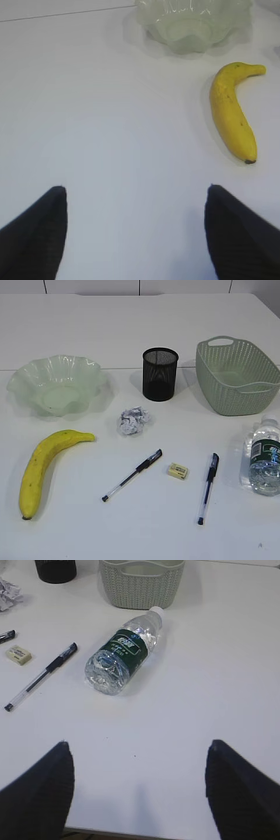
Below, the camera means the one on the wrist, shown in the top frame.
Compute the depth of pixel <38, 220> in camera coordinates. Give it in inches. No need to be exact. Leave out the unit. 3
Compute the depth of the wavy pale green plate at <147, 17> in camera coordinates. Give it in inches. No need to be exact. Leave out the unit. 22
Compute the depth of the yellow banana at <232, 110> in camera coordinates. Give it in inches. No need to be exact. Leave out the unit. 16
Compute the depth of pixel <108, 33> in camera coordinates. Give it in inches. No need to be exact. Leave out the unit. 23
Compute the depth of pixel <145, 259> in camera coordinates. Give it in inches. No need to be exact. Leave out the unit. 13
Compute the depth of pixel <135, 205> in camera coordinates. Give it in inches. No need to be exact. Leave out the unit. 14
